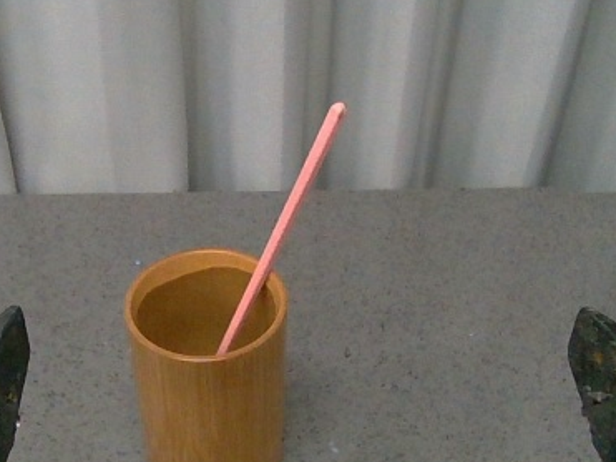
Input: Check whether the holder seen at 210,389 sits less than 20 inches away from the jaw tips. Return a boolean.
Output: true
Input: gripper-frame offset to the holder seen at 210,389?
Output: left by 0.7 inches, down by 6.7 inches, forward by 5.6 inches
